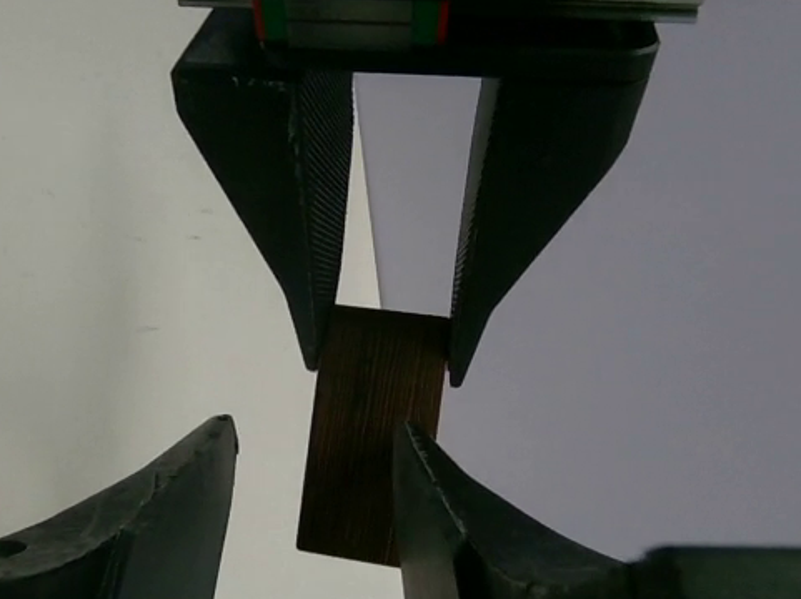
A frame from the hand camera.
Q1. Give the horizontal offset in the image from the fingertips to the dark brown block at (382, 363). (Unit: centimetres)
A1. right: 1.6

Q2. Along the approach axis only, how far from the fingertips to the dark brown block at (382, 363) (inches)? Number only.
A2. 0.6

